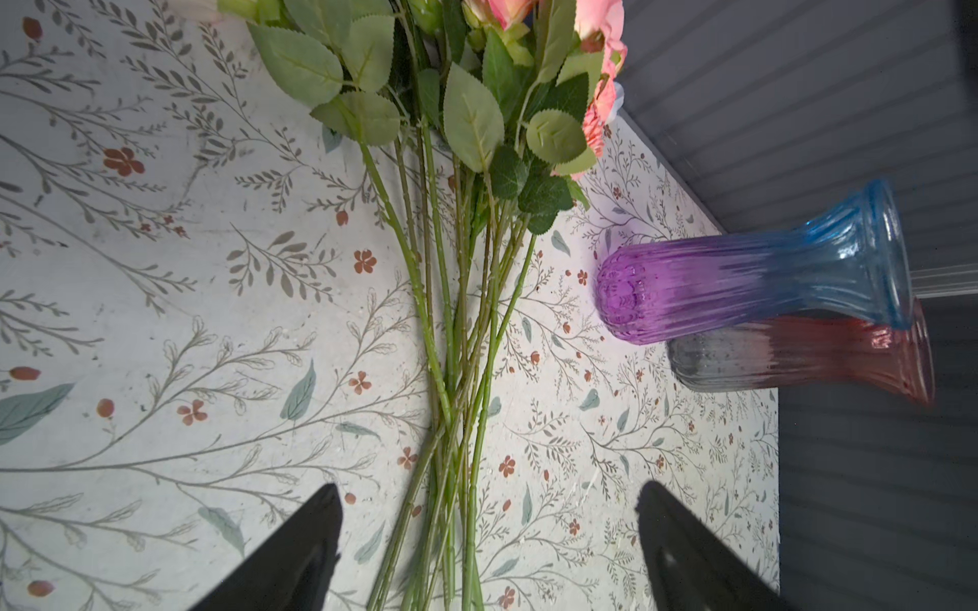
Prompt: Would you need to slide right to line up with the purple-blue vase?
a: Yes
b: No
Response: a

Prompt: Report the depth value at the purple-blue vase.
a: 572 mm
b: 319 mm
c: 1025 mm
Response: b

